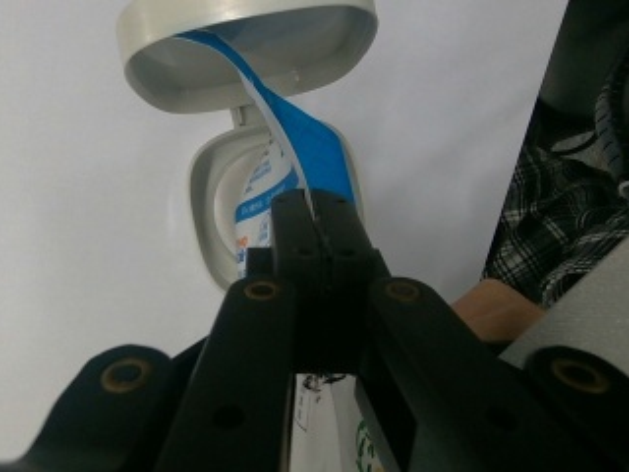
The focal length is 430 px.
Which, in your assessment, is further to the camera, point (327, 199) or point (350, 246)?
point (327, 199)

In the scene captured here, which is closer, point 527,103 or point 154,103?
point 154,103

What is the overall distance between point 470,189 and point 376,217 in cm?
6.8

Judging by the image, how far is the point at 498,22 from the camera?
0.955 ft

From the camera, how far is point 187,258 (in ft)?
0.907

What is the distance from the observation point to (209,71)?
148 millimetres

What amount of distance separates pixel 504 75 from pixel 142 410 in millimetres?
312

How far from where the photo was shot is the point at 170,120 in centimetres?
26.6

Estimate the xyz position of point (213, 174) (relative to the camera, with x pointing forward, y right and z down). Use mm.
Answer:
(186, -45, -27)

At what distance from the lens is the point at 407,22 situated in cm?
28.4

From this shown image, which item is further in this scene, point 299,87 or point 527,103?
point 527,103

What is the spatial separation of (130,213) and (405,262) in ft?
0.610

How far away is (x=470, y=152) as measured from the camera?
297mm

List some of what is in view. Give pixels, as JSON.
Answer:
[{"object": "blue seal strip", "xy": [295, 126]}, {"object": "open lid", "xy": [246, 50]}]

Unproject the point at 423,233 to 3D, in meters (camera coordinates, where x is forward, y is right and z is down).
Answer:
(0.296, 0.073, -0.002)

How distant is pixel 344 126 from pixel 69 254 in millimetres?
199

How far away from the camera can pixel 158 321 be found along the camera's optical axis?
0.278m

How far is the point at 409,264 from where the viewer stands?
0.296 m
